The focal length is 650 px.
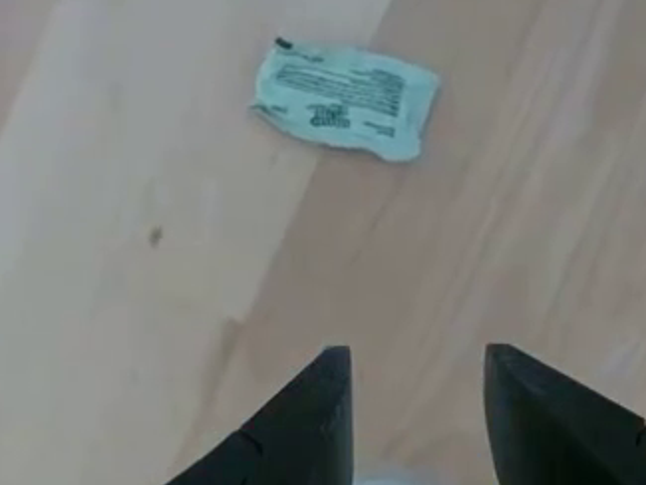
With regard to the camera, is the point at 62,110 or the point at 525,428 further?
the point at 62,110

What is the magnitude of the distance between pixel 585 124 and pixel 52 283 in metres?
0.18

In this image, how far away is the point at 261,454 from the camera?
68mm

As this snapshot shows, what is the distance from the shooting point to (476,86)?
0.21 m

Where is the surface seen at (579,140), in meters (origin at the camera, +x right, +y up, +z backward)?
(0.086, 0.034, -0.211)

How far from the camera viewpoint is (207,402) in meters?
0.21

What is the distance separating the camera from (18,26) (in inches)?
7.76

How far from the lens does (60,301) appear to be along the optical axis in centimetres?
20.3

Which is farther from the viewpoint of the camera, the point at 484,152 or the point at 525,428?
the point at 484,152

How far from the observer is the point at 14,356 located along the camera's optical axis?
0.20 metres

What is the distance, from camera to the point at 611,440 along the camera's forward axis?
0.07 meters

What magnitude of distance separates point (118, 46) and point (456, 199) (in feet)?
0.38

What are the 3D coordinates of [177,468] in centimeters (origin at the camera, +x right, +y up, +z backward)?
(-4.7, -7.3, -21.0)

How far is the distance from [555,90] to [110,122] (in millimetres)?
143

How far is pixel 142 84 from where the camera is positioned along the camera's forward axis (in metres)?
0.20

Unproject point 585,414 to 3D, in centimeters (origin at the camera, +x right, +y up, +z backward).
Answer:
(3.2, -2.1, -7.5)

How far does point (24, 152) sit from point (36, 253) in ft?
0.10

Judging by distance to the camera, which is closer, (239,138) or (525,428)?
(525,428)

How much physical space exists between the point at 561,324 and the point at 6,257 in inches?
7.09

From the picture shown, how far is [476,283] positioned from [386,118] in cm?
6.2

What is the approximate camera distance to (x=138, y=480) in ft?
0.69
